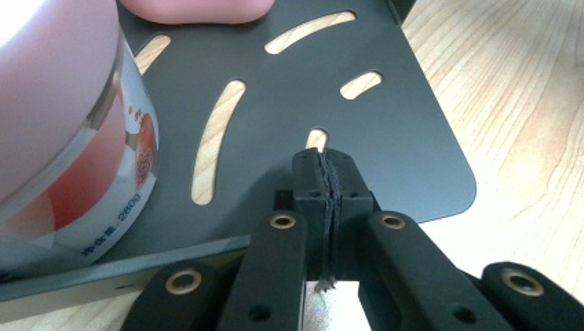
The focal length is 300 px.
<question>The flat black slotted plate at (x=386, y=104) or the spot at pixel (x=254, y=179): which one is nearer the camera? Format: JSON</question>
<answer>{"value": "spot at pixel (x=254, y=179)"}</answer>
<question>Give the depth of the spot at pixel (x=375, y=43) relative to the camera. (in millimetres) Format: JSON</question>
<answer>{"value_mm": 152}</answer>
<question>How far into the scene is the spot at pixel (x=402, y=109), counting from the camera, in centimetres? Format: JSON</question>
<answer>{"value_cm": 13.7}</answer>
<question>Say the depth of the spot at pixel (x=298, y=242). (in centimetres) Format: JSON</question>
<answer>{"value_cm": 6.2}</answer>
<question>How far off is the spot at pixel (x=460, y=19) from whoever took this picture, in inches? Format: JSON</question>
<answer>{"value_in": 6.8}</answer>
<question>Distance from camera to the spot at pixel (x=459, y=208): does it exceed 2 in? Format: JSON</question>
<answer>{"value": true}</answer>
